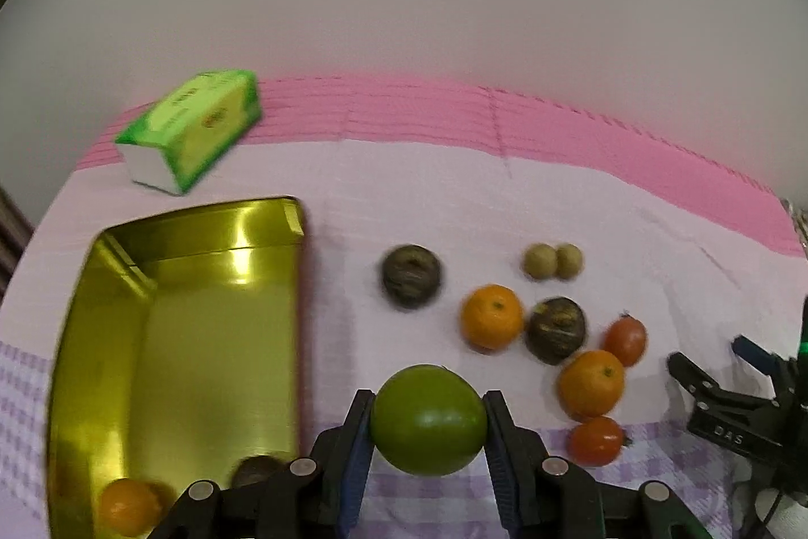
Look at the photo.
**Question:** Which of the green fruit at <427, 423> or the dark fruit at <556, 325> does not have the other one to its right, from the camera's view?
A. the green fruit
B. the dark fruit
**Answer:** B.

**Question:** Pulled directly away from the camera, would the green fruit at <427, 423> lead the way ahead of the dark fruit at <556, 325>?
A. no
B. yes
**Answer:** A.

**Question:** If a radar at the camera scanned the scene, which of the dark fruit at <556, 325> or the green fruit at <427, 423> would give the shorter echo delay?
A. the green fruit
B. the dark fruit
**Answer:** A.

